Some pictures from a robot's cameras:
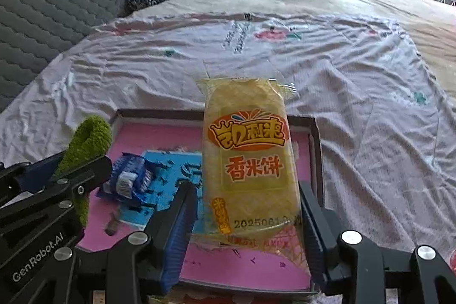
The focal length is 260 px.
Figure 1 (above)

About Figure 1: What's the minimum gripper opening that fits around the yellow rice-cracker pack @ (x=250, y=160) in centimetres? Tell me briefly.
Looks like 3.9 centimeters.
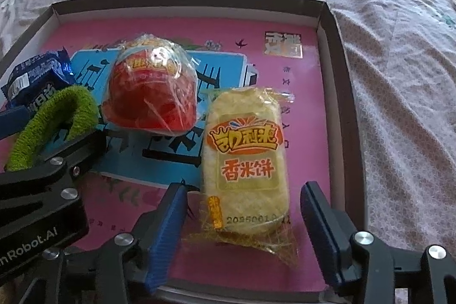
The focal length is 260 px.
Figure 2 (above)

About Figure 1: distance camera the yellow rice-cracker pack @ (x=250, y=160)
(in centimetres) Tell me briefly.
Looks like 10.6 centimeters.
